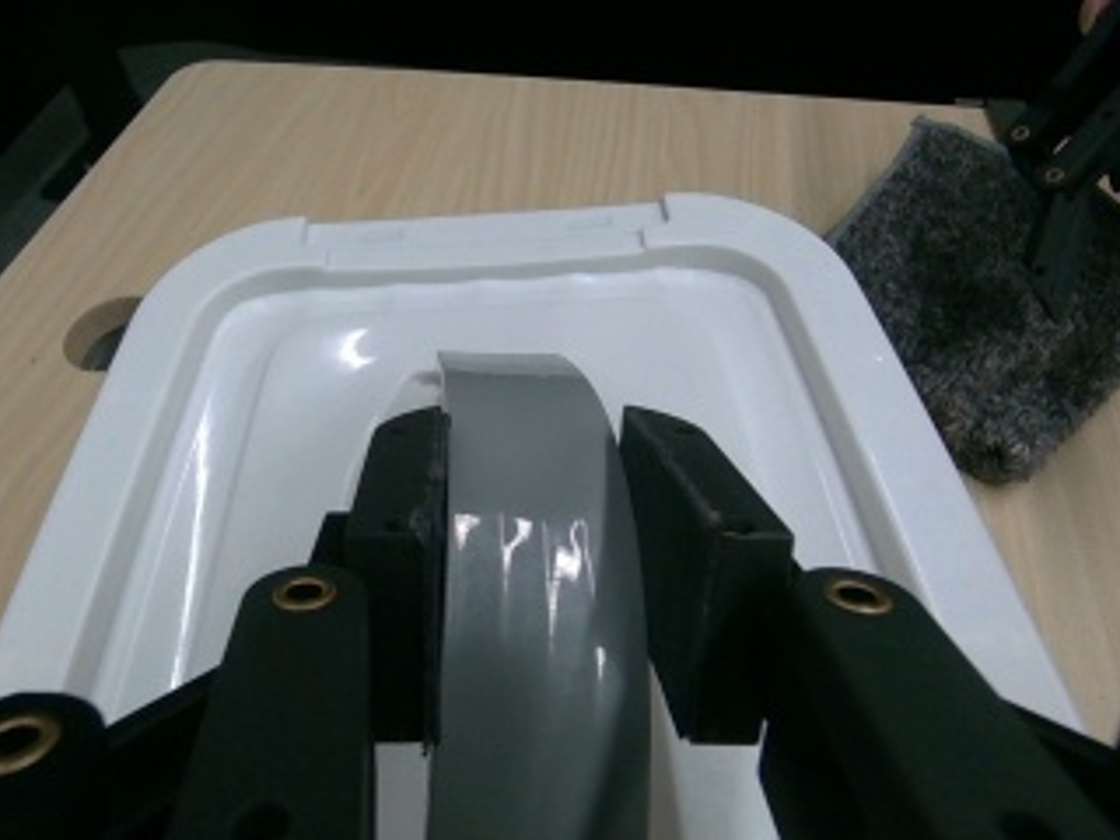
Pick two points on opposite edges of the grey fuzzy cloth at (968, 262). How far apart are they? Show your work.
Physical size ≈ 12.8 cm
Opposite edges: (877, 185), (1115, 385)
Apparent size = √((1115 - 877)² + (385 - 185)²) = 311 px
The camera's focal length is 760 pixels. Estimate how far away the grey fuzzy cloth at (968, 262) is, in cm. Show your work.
Depth = focal length × physical size / apparent size = 760 × 12.8 / 311 = 31.3 cm
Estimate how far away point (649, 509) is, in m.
0.09
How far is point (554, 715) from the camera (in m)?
0.07
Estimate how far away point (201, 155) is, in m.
0.45
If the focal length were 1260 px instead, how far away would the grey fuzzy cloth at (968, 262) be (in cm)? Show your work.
Depth = focal length × physical size / apparent size = 1260 × 12.8 / 311 = 51.9 cm
